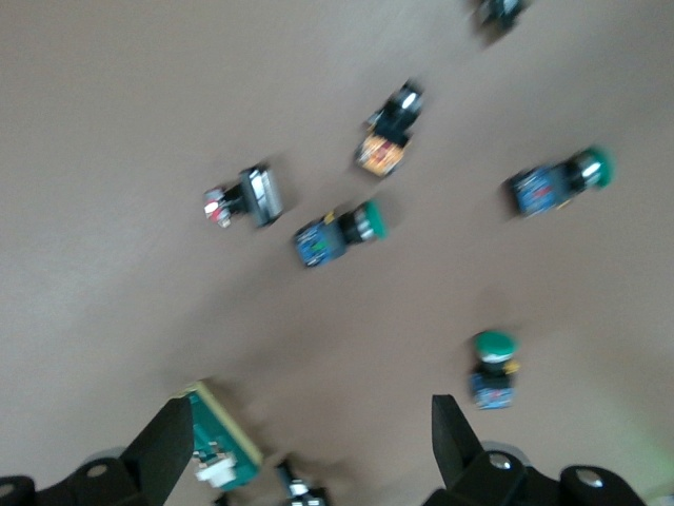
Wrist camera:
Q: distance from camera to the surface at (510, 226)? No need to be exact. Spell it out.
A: Thirty-nine centimetres.
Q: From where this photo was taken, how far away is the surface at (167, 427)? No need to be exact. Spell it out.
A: Thirteen centimetres.
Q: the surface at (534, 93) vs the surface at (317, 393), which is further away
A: The surface at (317, 393).
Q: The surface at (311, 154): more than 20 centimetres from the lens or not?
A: Yes.
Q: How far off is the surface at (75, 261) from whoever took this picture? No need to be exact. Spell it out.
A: Thirty-nine centimetres.
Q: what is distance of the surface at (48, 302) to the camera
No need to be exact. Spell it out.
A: Forty centimetres.
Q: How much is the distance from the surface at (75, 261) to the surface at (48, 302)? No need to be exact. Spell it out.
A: Five centimetres.
